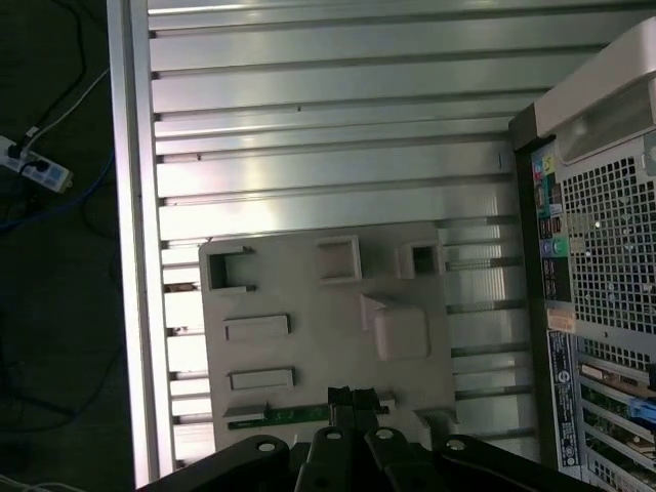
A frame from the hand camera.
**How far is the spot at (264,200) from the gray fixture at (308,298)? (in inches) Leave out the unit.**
3.9

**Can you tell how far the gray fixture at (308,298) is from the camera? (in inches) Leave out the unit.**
14.3

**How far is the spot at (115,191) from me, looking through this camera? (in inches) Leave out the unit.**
47.1

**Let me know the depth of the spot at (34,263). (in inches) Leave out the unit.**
46.4

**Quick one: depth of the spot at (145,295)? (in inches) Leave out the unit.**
14.6

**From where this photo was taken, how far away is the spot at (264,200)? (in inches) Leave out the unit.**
14.7

